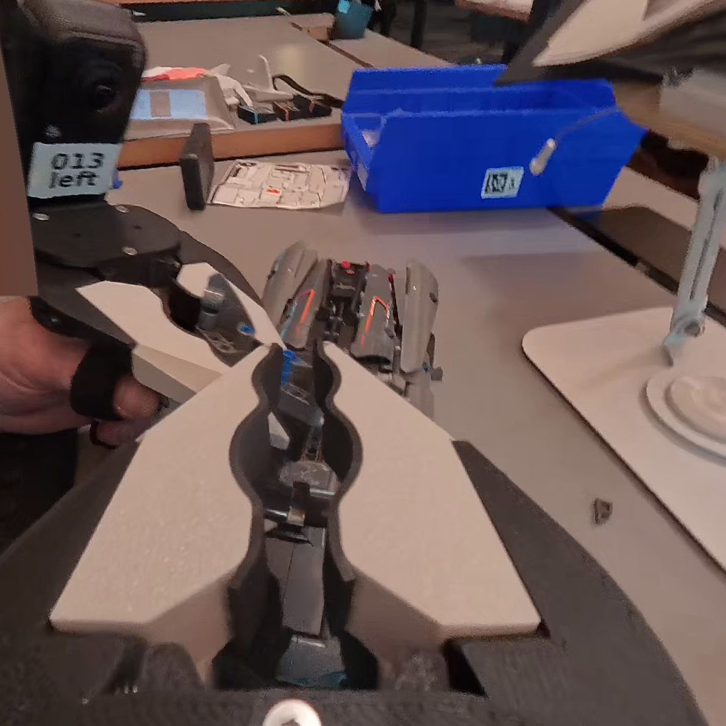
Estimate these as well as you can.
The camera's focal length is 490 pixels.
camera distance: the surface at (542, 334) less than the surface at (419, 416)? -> No
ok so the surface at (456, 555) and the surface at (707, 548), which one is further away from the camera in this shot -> The surface at (707, 548)
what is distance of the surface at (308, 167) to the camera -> 68 cm
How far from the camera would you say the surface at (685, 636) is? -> 24 cm
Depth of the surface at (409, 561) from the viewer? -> 7 cm
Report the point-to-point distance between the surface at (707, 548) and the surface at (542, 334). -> 19 cm
